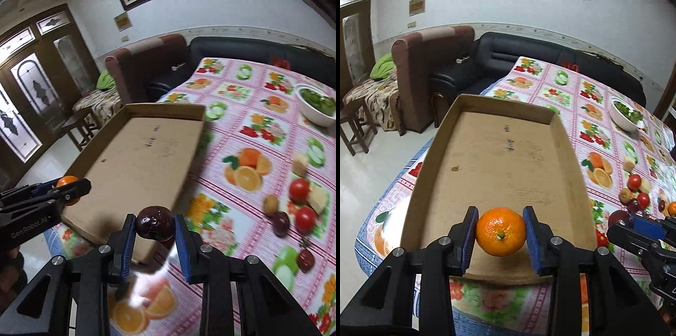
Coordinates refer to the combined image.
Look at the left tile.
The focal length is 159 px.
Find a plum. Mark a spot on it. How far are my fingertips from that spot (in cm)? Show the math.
Where the fingertips would meet: pixel (155, 221), depth: about 12.9 cm
Plum: pixel (155, 226), depth: about 10.7 cm
Forward = object depth - fingertip depth = 10.7 - 12.9 = -2.2 cm
Right of the fingertips: about 0.0 cm
Down from the fingertips: about -0.3 cm
Total distance = sqrt(forward^2 + right^2 + down^2) = sqrt((-2.2)^2 + 0.0^2 + (-0.3)^2) = 2.2 cm
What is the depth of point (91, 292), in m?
0.045
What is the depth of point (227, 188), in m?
0.209
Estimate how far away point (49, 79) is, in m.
1.967
